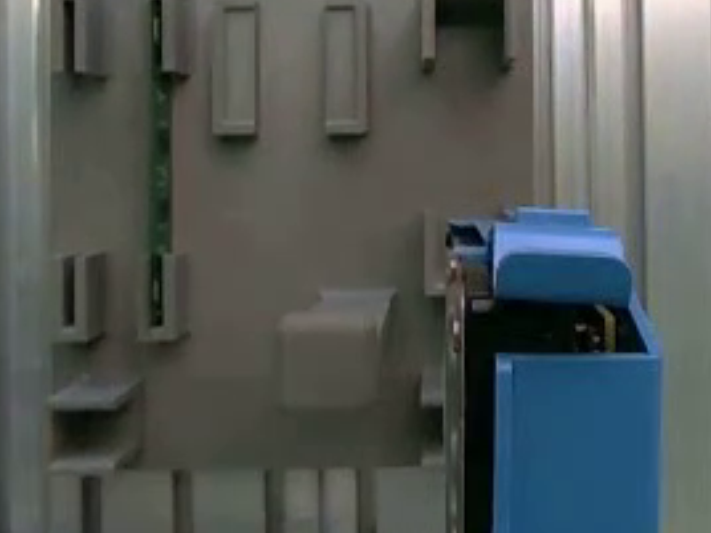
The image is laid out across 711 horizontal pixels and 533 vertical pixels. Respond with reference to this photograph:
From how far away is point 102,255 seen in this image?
0.46 metres

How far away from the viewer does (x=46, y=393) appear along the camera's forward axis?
0.48 metres

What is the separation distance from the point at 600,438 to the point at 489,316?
0.02m

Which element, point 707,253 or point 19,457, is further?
point 19,457

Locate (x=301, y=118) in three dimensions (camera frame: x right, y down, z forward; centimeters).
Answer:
(-2.3, -6.4, 44.8)

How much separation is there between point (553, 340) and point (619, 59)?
1.128 feet

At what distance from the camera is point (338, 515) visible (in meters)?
0.47

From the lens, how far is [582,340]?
0.421ft

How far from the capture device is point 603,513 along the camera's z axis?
12.0 cm

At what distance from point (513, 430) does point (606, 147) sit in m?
0.35

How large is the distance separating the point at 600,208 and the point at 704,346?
7.6 centimetres

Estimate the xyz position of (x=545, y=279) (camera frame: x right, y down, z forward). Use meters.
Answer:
(0.023, 0.002, 0.125)

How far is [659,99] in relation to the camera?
0.45 metres

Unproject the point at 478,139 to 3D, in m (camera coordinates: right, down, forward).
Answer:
(0.053, -0.055, 0.444)

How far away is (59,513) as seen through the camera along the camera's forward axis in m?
0.48

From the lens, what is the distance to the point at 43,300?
47.3 centimetres

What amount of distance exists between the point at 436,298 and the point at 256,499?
0.386 ft

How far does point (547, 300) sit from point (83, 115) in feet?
1.20

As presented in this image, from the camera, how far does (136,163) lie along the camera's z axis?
1.497 feet
